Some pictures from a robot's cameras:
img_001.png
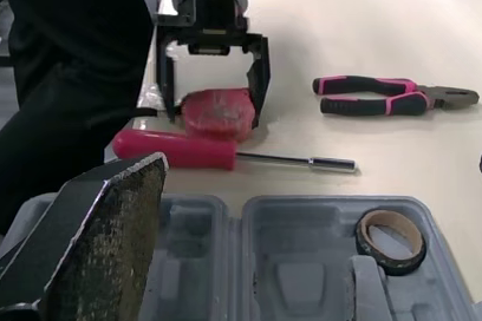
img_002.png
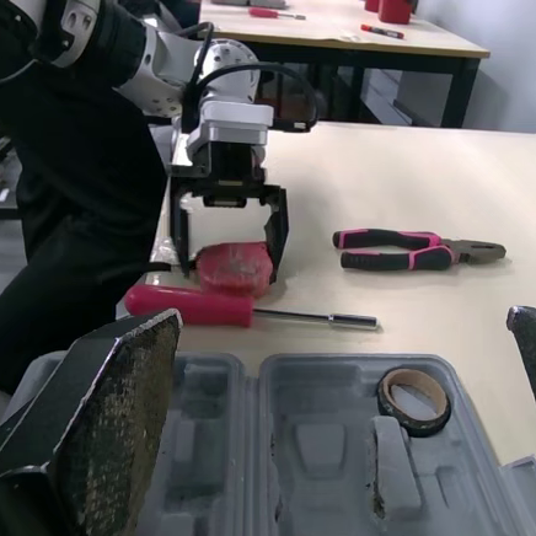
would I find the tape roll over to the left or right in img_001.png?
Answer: Right.
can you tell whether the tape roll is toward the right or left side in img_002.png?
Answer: Right.
